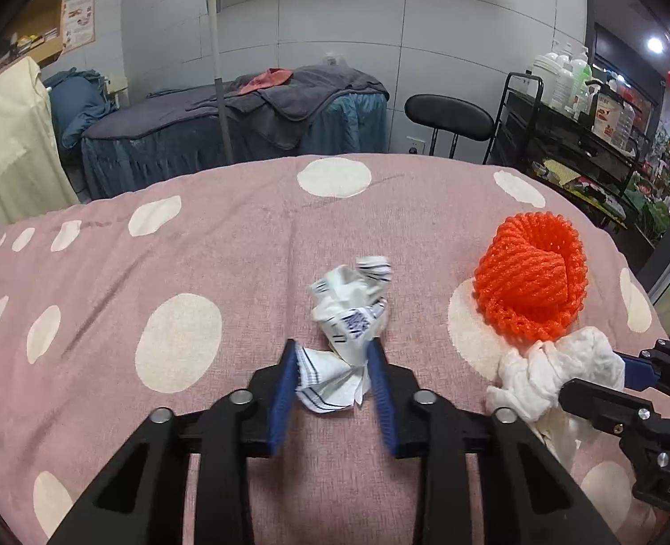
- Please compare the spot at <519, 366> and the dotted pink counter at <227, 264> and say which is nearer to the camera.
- the spot at <519, 366>
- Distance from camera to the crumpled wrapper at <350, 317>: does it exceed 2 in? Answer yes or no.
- yes
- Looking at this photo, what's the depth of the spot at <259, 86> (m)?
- 0.551 m
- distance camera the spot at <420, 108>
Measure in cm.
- 80.9 cm
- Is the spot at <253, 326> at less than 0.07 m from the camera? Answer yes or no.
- no
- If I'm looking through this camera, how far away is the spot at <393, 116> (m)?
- 1.036 m
